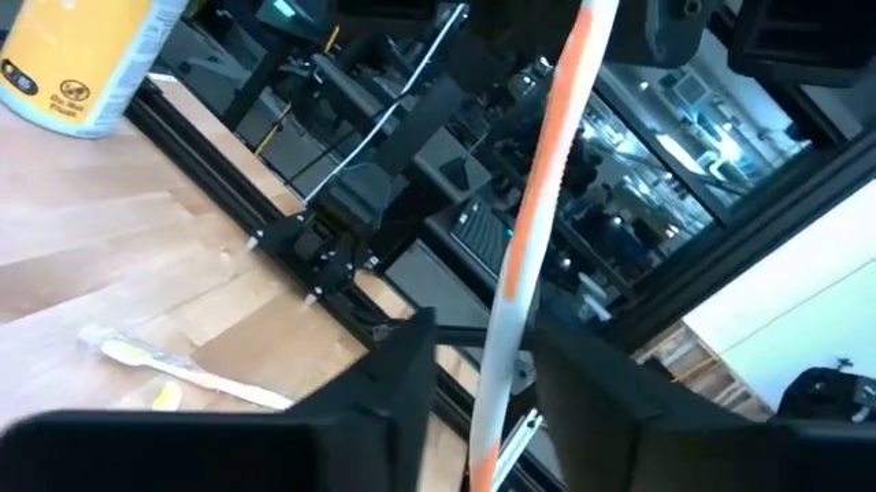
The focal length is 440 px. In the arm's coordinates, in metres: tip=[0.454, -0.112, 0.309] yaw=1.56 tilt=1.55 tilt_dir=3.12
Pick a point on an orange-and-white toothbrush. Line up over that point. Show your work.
Orange-and-white toothbrush: at (539, 178)
Where the gripper would land: (483, 327)
Gap right in the picture ~ -0.015 m, ignoring height (the point only appears right of the landing spot because of the viewpoint)
Gap up in the picture ~ 0.013 m
Picture right, in the arm's axes = (cos(yaw), sin(yaw)) = (cos(1.56), sin(1.56)) = (0.011, 1.000)
Picture up, in the arm's axes = (-sin(yaw), cos(yaw)) = (-1.000, 0.011)
Move = gap right * picture right + gap up * picture up = -0.015 * (0.011, 1.000) + 0.013 * (-1.000, 0.011) = (-0.013, -0.015) m
Goal = tip + move = (0.454, -0.112) + (-0.013, -0.015) = (0.441, -0.127) m
Distance to move = sqrt((-0.013)**2 + (-0.015)**2) = 0.01985 m
Already lined up (within 0.02 m)? 0.01985 < 0.02, so yes
